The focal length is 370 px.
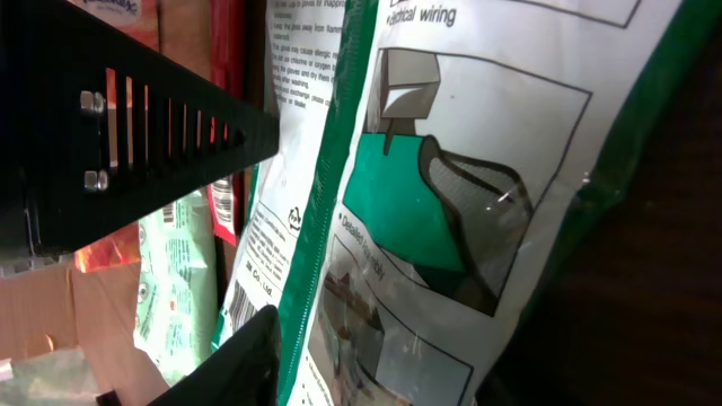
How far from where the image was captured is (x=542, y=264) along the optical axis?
0.063m

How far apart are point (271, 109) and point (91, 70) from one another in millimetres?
63

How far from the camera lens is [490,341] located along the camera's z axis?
68mm

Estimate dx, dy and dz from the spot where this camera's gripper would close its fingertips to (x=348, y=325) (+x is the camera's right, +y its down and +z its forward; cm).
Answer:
(-0.2, -0.2, 0.3)

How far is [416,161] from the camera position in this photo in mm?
76

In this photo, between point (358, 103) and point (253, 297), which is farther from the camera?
point (253, 297)

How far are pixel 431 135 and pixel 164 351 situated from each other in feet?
0.690

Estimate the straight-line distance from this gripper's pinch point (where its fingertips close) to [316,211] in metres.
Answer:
0.039

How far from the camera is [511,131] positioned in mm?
64

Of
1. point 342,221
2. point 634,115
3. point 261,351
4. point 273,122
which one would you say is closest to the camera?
point 634,115

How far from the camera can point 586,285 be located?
0.239ft

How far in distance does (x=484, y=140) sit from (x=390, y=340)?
49 mm

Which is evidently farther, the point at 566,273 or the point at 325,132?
the point at 325,132

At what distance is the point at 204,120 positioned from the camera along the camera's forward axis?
0.396ft

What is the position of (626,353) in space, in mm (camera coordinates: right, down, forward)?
(51, 29, 69)

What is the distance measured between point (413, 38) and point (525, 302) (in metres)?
0.058

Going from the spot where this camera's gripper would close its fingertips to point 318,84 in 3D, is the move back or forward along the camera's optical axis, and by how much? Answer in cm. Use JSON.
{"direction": "forward", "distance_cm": 2.0}

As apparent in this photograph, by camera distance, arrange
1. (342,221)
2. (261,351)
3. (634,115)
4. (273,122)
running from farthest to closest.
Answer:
1. (273,122)
2. (342,221)
3. (261,351)
4. (634,115)

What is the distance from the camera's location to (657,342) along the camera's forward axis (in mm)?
65

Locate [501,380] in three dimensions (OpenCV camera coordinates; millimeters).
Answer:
(23, 29, 59)

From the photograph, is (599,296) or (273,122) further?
(273,122)

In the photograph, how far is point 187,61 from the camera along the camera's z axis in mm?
214

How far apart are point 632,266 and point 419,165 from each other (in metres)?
0.044

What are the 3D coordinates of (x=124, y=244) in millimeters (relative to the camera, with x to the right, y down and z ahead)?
(-165, 30, 257)

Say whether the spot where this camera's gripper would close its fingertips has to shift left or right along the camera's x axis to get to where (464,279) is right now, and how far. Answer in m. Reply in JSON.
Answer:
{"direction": "right", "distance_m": 0.021}

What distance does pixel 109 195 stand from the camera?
4.07 inches

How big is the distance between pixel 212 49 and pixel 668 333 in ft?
0.591
